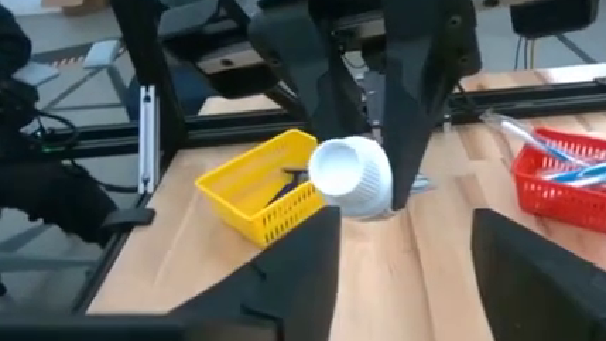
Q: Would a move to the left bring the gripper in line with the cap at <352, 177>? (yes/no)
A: yes
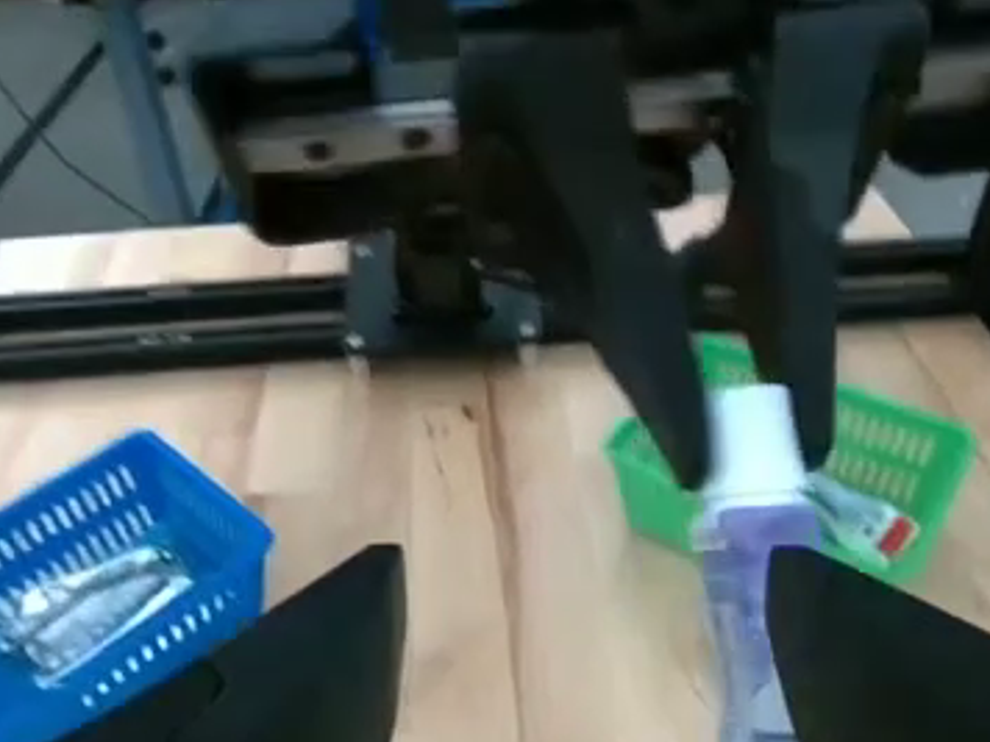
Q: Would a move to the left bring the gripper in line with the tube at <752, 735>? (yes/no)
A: no
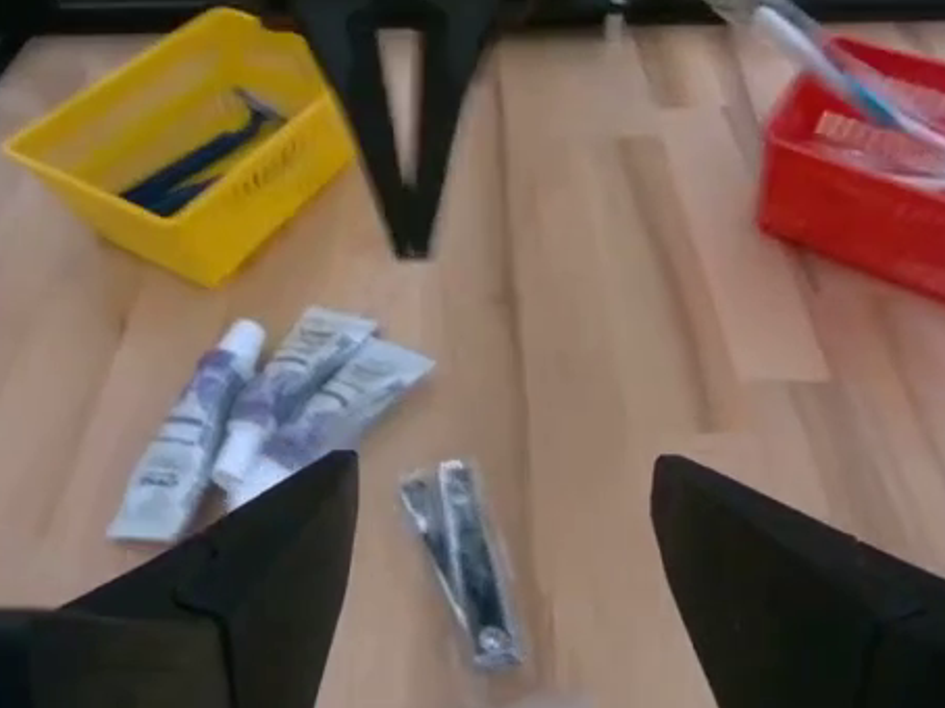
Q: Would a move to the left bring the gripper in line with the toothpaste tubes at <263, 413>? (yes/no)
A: yes
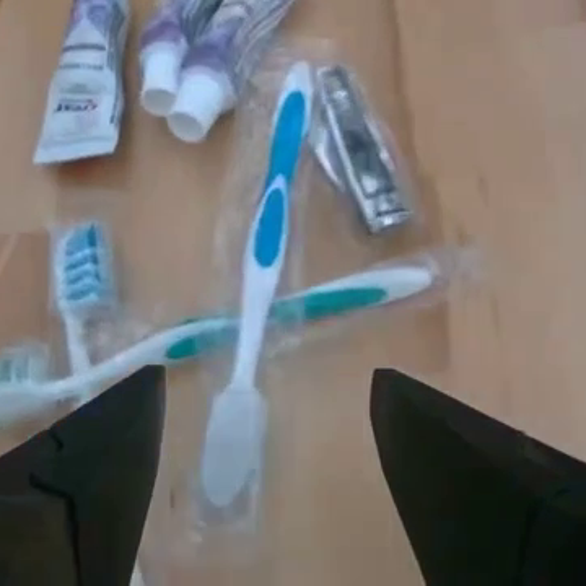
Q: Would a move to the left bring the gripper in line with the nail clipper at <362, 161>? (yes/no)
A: no
